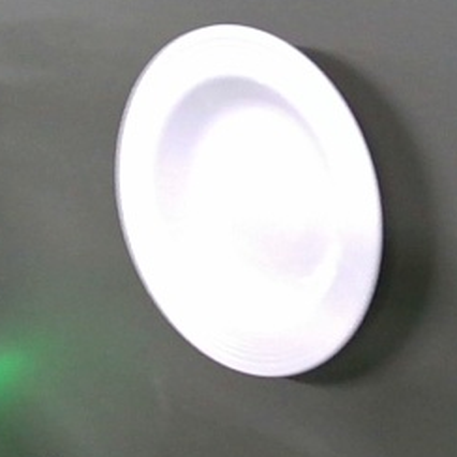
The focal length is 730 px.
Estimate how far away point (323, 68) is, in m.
0.429
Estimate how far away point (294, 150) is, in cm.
43.7
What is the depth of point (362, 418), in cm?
46.4
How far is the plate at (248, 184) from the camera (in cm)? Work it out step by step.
Real size ~ 21.6 cm
Edge pixels: (192, 32), (304, 369)
Size in pixels = sqrt((304 - 192)**2 + (369 - 32)**2) = 355 px
Distance from the camera = focal length * real size / size in pixels = 730 * 21.6 / 355 = 44.4 cm
